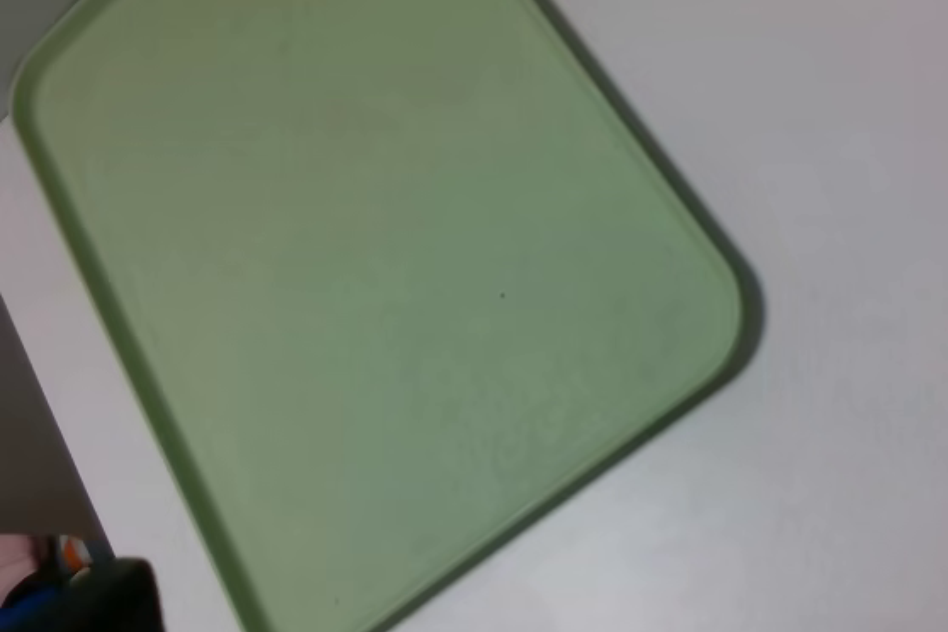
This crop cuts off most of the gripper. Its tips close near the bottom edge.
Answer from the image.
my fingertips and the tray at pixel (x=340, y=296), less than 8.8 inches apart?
Nope.
